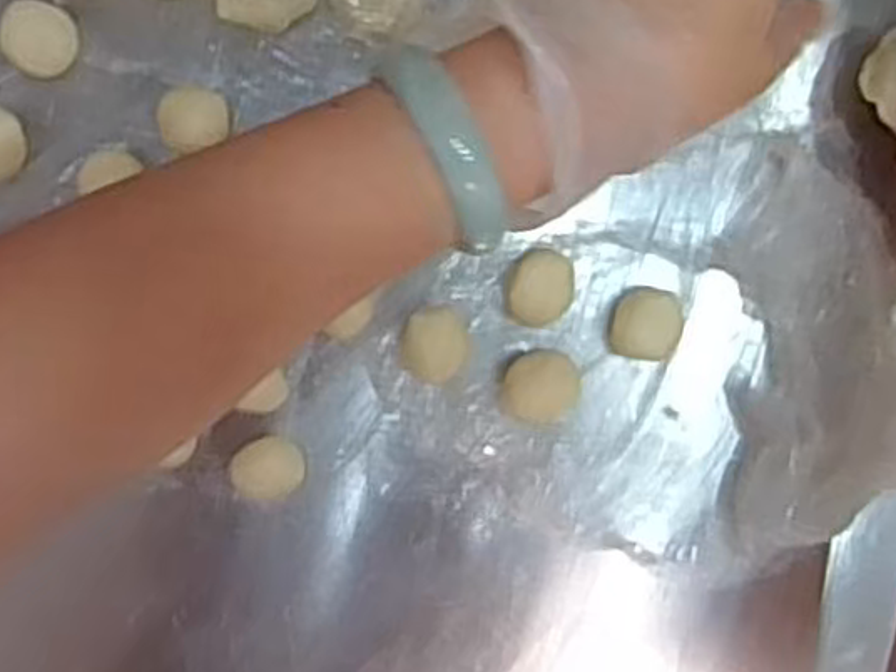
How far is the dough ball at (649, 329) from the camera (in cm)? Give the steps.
Edges: (605, 327), (684, 327)
Actual size: about 3.1 cm
Apparent size = 684 - 605 = 79 px
Focal length: about 1120 px
Distance from the camera = focal length * actual size / apparent size = 1120 * 3.1 / 79 = 43.9 cm
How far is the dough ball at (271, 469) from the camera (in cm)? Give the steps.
Edges: (228, 469), (306, 469)
Actual size: about 3.2 cm
Apparent size = 306 - 228 = 78 px
Distance from the camera = focal length * actual size / apparent size = 1120 * 3.2 / 78 = 45.9 cm
